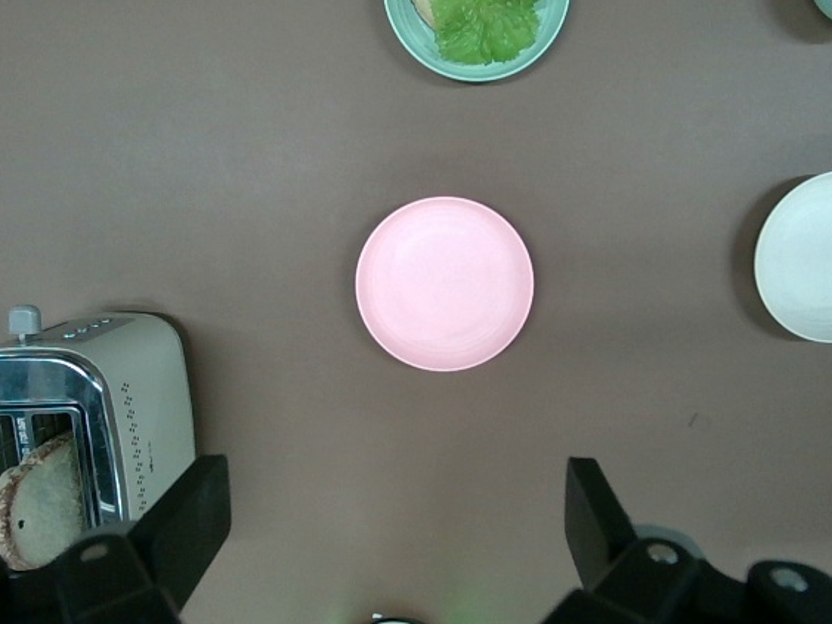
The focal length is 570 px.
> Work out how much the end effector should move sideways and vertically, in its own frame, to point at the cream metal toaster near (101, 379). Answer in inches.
left: 11.2 in; down: 2.3 in
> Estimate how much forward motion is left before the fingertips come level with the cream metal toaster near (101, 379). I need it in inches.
about 13.2 in
